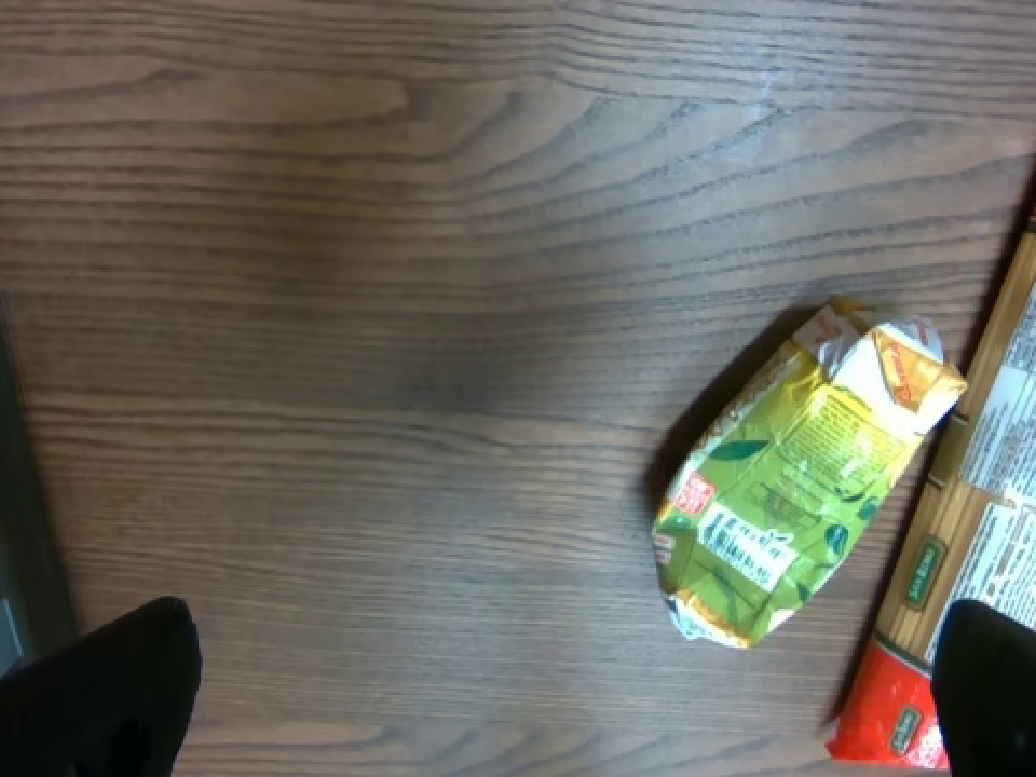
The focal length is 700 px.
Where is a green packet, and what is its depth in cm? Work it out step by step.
Location: (799, 456)
Edge pixels: (721, 415), (866, 524)
Size in the image = sqrt((866 - 721)**2 + (524 - 415)**2) = 181 px
Physical size ~ 6.5 cm
Depth = focal length * physical size / size in the image = 700 * 6.5 / 181 = 25.1 cm
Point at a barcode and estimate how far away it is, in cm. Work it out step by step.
Location: (752, 549)
Edge pixels: (709, 517), (785, 570)
Size in the image = sqrt((785 - 709)**2 + (570 - 517)**2) = 93 px
Physical size ~ 3.5 cm
Depth = focal length * physical size / size in the image = 700 * 3.5 / 93 = 26.3 cm
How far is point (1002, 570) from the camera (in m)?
0.271
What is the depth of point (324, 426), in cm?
28.9
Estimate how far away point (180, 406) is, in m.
0.285
